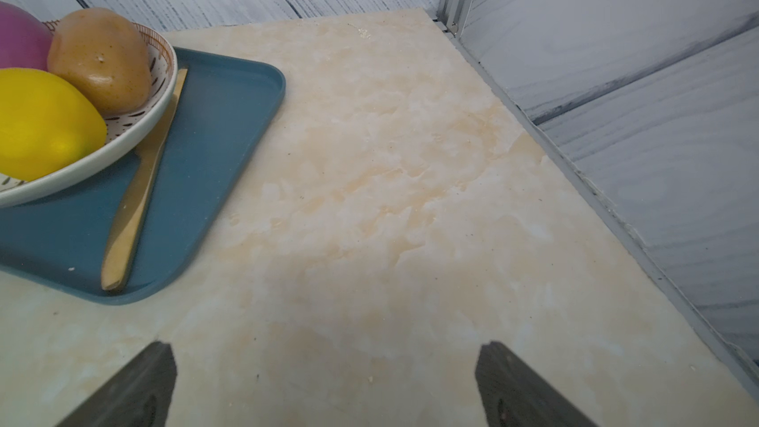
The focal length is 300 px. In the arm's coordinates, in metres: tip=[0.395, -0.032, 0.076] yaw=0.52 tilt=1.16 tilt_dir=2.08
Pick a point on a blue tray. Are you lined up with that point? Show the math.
Blue tray: at (42, 240)
Where the gripper would land, going straight down: (335, 377)
Gap right in the picture ≈ -0.178 m
Gap up in the picture ≈ 0.063 m
Picture right, in the arm's axes = (cos(yaw), sin(yaw)) = (cos(0.52), sin(0.52)) = (0.868, 0.497)
Picture up, in the arm's axes = (-sin(yaw), cos(yaw)) = (-0.497, 0.868)
Move = gap right * picture right + gap up * picture up = -0.178 * (0.868, 0.497) + 0.063 * (-0.497, 0.868) = (-0.186, -0.034) m
New position = tip + move = (0.395, -0.032) + (-0.186, -0.034) = (0.209, -0.066) m
Distance to move = sqrt((-0.186)^2 + (-0.034)^2) = 0.189 m
Lined up (within 0.02 m)? 0.189 >= 0.02, so no
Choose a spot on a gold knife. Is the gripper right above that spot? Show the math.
Gold knife: at (127, 220)
Where the gripper would land, going straight down: (335, 377)
Gap right in the picture ≈ -0.129 m
Gap up in the picture ≈ 0.074 m
Picture right, in the arm's axes = (cos(yaw), sin(yaw)) = (cos(0.52), sin(0.52)) = (0.868, 0.497)
Picture up, in the arm's axes = (-sin(yaw), cos(yaw)) = (-0.497, 0.868)
Move = gap right * picture right + gap up * picture up = -0.129 * (0.868, 0.497) + 0.074 * (-0.497, 0.868) = (-0.149, 0.000) m
New position = tip + move = (0.395, -0.032) + (-0.149, 0.000) = (0.246, -0.032) m
Distance to move = sqrt((-0.149)^2 + 0.000^2) = 0.149 m
Lined up (within 0.02 m)? 0.149 >= 0.02, so no
